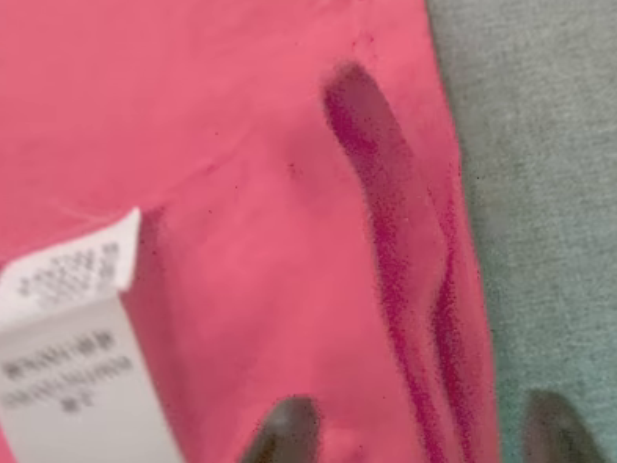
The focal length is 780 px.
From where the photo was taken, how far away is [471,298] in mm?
142

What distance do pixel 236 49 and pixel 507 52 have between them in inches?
2.69

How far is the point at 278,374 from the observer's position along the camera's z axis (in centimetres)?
14.5

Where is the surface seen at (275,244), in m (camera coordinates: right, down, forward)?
(-0.006, 0.003, 0.158)

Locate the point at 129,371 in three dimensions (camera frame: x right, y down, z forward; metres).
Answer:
(-0.030, 0.024, 0.135)

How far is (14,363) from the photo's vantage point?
136 millimetres

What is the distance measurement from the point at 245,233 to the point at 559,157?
66 millimetres

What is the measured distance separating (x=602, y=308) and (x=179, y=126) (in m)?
0.107

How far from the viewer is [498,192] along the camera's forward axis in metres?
0.157

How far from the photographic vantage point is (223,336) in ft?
0.497

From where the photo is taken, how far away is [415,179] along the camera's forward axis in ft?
0.496

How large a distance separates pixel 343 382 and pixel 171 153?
7.8cm

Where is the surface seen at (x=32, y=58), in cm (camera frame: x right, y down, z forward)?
(-7.3, -4.5, 22.6)

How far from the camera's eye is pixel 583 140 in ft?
0.519

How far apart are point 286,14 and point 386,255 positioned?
0.086 meters

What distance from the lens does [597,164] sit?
154 mm

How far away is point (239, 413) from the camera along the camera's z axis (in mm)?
143

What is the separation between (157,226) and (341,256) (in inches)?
1.78
